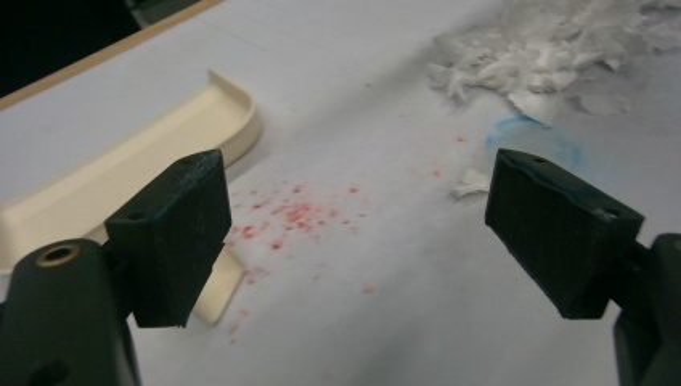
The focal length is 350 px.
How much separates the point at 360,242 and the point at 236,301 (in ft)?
0.21

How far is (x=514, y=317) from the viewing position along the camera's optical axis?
5.37 inches

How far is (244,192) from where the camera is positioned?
0.21 metres

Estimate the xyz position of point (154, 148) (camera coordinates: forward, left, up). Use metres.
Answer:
(0.247, 0.132, 0.032)

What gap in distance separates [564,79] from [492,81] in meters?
0.04

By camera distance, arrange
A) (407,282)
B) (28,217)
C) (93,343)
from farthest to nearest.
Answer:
(28,217) → (407,282) → (93,343)

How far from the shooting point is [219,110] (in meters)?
0.26

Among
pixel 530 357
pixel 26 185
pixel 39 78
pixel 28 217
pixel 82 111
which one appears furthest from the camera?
pixel 39 78

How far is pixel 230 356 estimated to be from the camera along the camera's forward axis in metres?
0.15

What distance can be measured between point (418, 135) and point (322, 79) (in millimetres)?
99

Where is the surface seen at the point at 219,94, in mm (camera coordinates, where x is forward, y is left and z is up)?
(272, 95, 77)

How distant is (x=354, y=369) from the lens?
0.444 ft

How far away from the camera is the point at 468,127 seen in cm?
20.6

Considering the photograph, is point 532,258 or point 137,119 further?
point 137,119

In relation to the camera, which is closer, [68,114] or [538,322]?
[538,322]

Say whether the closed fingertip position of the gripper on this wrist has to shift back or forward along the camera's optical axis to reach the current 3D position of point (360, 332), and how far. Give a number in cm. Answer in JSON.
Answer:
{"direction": "forward", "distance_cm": 3.6}

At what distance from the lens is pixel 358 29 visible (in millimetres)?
307

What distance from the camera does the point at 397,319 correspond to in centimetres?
14.4

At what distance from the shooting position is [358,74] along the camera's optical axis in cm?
26.1

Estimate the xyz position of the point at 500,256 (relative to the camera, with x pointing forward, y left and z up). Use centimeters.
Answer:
(15.3, -7.0, -2.8)

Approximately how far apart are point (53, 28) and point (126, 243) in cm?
174.4

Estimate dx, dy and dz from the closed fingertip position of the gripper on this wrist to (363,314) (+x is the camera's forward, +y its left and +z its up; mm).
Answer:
(40, -5, -56)

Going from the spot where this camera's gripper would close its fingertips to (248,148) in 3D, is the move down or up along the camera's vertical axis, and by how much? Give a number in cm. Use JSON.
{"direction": "up", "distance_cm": 2.4}

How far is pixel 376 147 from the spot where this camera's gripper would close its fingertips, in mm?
106

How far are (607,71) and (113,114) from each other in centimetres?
36.6

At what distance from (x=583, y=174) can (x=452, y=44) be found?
142 millimetres

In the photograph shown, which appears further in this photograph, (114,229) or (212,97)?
(212,97)
